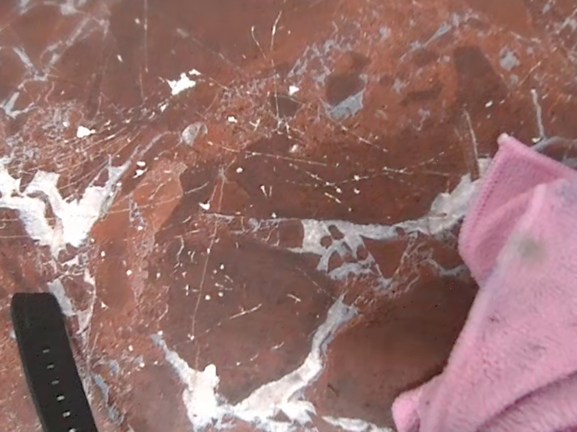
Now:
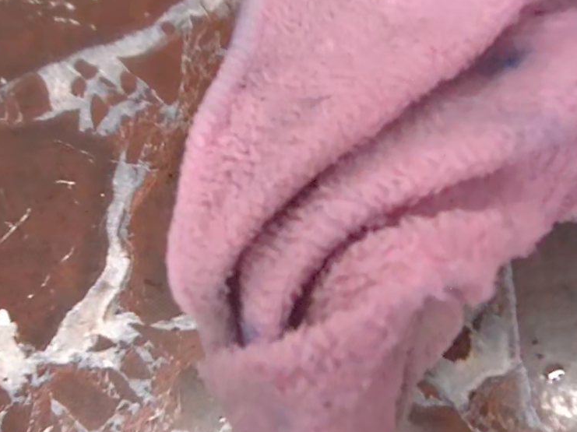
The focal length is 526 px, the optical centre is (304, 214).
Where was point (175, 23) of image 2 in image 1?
[406, 231]
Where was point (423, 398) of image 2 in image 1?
out of view
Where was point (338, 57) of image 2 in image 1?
[546, 324]
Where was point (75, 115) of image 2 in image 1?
[317, 258]
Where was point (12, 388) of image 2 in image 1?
[197, 424]
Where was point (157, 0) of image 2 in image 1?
[398, 212]
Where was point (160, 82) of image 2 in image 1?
[384, 262]
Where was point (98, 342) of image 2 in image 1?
[278, 414]
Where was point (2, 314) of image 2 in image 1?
[211, 368]
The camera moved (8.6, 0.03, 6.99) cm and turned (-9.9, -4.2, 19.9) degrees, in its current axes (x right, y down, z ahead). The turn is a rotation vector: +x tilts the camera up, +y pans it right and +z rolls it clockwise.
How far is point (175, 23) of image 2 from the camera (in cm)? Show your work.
Match in image 1: (406, 231)
Lens distortion: small, but non-square pixels can throw off triangulation
Estimated depth ≈ 14.2 cm
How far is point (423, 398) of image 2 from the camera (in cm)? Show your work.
Match in image 1: out of view, so can't triangulate
Estimated depth ≈ 13.6 cm
